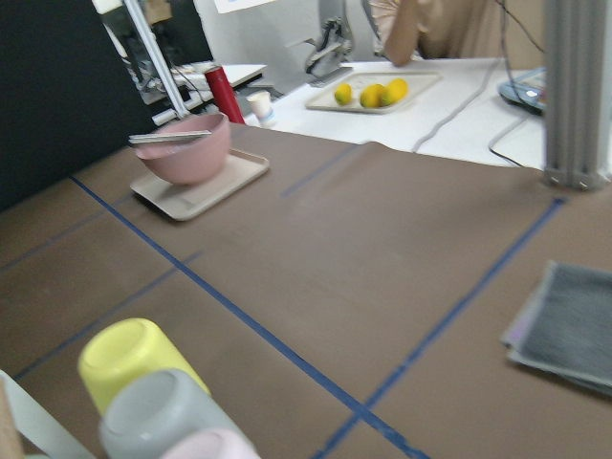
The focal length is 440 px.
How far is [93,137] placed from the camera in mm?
1316

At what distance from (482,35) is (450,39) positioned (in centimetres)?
10.7

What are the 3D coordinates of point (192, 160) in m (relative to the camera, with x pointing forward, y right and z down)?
(0.852, -0.221, -0.131)

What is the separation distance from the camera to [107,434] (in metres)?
0.249

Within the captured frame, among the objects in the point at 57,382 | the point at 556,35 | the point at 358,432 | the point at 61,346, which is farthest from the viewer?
the point at 61,346

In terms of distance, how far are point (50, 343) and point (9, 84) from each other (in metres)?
0.878

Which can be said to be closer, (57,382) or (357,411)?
(357,411)

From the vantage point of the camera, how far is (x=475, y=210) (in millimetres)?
563

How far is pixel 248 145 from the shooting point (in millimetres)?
1024

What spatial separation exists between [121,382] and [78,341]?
365 mm

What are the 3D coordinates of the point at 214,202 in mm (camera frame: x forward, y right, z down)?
(821, -172, -48)

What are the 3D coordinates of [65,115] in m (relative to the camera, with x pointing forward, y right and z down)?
(1.258, -0.689, -0.322)

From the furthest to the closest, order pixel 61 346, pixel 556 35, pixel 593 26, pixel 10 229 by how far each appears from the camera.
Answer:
pixel 10 229 > pixel 61 346 > pixel 556 35 > pixel 593 26

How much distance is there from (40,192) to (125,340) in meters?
1.128

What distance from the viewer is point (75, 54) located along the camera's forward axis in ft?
4.080

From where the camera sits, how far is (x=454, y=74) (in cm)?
130.0

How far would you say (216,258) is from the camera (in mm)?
665

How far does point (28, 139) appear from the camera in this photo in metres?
1.213

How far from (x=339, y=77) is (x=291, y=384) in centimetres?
139.7

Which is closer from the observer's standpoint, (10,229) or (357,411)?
(357,411)

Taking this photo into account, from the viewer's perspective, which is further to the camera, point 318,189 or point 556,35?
point 318,189

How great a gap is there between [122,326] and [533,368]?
1.075 ft

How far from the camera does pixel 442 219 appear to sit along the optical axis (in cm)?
57.0
